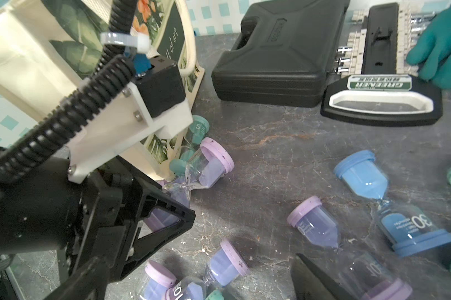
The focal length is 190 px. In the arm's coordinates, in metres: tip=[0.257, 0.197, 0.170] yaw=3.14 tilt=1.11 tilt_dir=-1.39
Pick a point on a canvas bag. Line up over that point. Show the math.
Canvas bag: at (23, 67)
Where the gripper would land: (249, 289)
Offset right in the image ≈ -0.189 m
Offset up in the image ≈ 0.186 m
Image right, in the arm's axes = (cos(yaw), sin(yaw)) = (cos(3.14), sin(3.14)) = (-1.000, 0.002)
Image up, in the arm's axes = (-sin(yaw), cos(yaw)) = (-0.002, -1.000)
Move = offset right * image right + offset up * image up = -0.189 * (-1.000, 0.002) + 0.186 * (-0.002, -1.000) = (0.189, -0.186) m
Target = tip + move = (0.257, 0.197) + (0.189, -0.186) = (0.446, 0.011) m
Length of the move = sqrt(0.189^2 + (-0.186)^2) = 0.265 m
Lined up before moving (within 0.02 m)? 0.265 >= 0.02, so no
